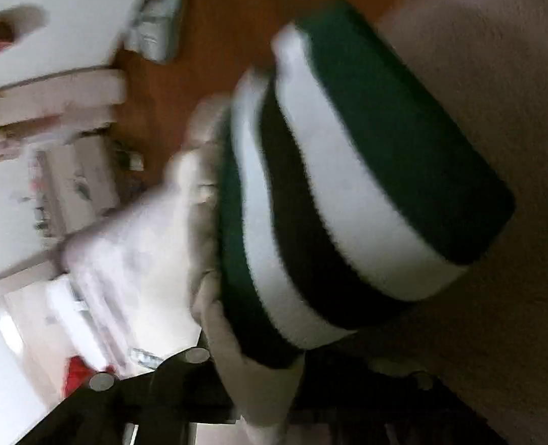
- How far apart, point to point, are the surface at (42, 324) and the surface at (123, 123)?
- ~3.9 feet.
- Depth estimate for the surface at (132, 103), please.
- ~3.7 feet.
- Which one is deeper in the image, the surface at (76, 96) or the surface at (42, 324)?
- The surface at (42, 324).
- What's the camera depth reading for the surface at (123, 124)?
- ~4.1 feet.
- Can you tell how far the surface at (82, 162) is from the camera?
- ~4.4 feet.
